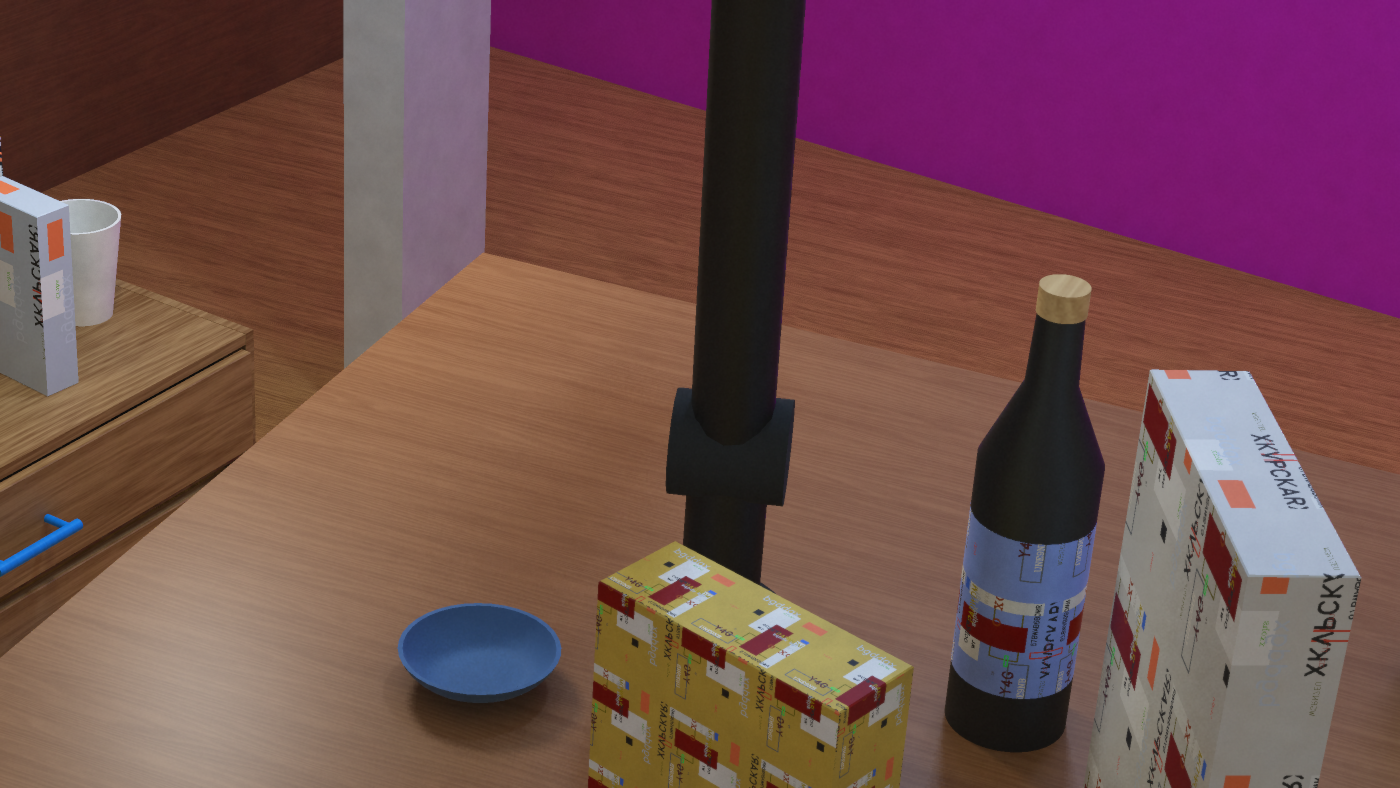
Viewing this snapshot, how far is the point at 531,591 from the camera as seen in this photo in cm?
178.6

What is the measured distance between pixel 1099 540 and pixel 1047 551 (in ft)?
1.004

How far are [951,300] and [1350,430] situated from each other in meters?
0.665

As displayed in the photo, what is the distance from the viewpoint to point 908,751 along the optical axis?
65.14 inches

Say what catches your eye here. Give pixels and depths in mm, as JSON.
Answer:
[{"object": "bowl", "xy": [479, 652], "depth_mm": 1713}]

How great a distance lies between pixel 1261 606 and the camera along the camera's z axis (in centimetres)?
130.4

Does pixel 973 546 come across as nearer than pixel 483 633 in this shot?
Yes

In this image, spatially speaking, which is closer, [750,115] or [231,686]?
[750,115]

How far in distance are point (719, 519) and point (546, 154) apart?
10.062 ft

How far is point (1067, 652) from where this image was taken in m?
1.639

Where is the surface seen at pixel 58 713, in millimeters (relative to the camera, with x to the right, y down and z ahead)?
(-388, 193, 1635)

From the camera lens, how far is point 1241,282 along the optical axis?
439.7cm

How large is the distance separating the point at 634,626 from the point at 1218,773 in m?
0.306

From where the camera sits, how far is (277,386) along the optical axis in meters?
3.892

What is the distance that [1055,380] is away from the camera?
1.562 metres

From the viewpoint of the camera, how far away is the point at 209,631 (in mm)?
1722

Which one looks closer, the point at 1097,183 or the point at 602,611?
the point at 602,611

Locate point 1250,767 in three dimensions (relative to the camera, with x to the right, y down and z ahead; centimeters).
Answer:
(27.5, 18.7, 135.1)
